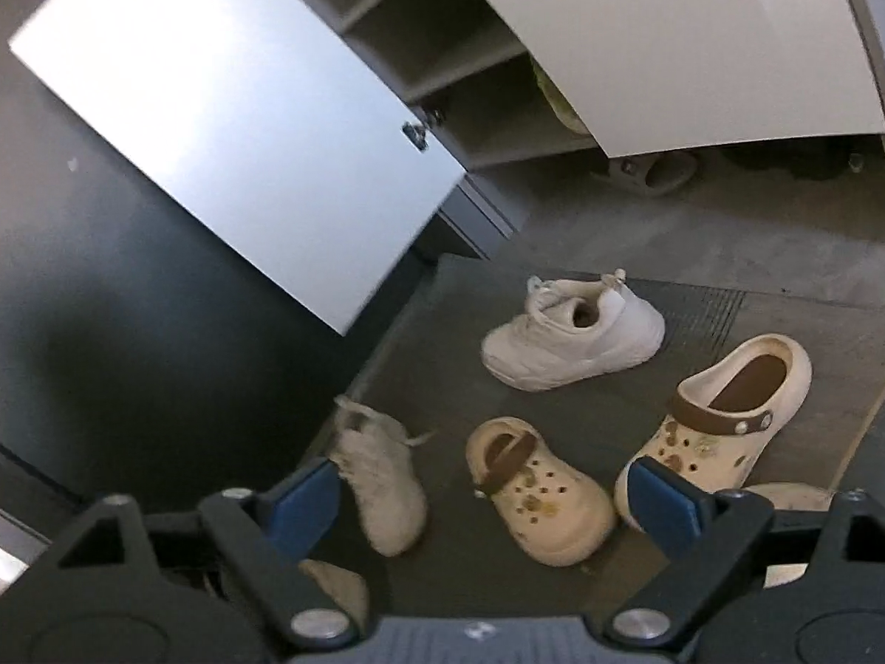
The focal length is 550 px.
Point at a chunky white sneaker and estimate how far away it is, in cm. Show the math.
Pixel: (574, 329)
Endpoints: (557, 280), (583, 378)
Size in the image = √((583 - 557)² + (378 - 280)²) = 101 px
Actual size ≈ 13.8 cm
Depth = focal length × actual size / size in the image = 550 × 13.8 / 101 = 75.1 cm
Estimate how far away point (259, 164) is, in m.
0.81
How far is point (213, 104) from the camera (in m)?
0.74
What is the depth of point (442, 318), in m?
1.10
